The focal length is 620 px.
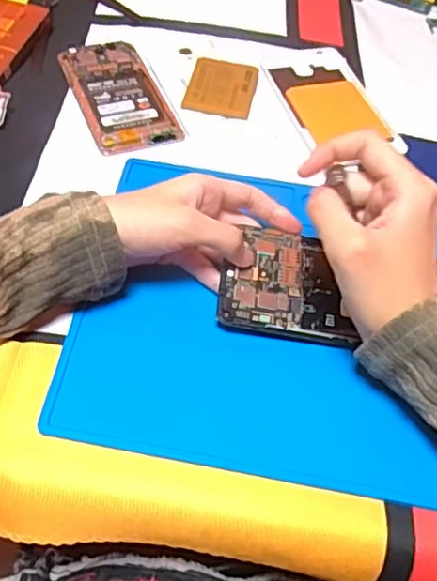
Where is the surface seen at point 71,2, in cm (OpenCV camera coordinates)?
(-14.5, -28.5, 59.7)

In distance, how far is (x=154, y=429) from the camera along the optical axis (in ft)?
1.156

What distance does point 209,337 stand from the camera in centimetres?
37.8

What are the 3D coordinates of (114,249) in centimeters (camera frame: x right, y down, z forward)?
(-6.0, -2.4, 34.9)

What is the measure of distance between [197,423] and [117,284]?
9.5 centimetres

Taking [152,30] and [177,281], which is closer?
[177,281]

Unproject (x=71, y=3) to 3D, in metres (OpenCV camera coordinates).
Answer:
(-0.145, -0.283, 0.596)

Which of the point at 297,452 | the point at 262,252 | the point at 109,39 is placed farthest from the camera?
the point at 109,39

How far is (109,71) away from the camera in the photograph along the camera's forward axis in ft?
1.734

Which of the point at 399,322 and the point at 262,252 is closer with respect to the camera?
the point at 399,322

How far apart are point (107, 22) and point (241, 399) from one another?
409 millimetres

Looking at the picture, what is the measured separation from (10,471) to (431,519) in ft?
0.715

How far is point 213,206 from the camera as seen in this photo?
0.387 metres

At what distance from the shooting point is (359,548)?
12.64 inches

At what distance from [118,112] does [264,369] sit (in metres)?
0.255

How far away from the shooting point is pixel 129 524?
1.075 ft

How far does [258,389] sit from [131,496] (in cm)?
9.7

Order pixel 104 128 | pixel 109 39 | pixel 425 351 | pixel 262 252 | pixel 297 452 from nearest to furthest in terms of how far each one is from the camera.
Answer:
pixel 425 351 → pixel 297 452 → pixel 262 252 → pixel 104 128 → pixel 109 39

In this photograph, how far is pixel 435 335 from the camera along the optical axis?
0.318 m

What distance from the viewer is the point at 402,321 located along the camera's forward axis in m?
0.323

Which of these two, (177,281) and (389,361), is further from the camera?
(177,281)

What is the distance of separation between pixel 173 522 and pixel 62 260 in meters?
0.155

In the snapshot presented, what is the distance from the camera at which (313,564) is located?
327mm
